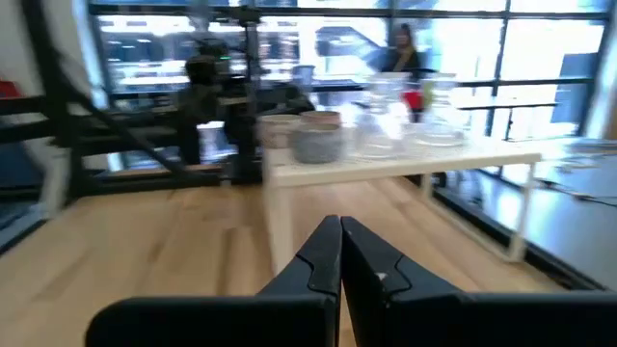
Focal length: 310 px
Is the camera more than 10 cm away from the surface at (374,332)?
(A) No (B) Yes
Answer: A
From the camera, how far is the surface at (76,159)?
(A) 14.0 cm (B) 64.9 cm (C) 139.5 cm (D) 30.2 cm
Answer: B
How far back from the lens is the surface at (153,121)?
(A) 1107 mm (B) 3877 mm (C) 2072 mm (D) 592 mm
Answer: A
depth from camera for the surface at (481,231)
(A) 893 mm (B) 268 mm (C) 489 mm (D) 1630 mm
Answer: C
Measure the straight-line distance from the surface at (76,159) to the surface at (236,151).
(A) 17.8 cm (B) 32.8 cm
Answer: B
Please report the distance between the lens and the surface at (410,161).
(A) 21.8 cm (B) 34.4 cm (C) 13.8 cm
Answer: B
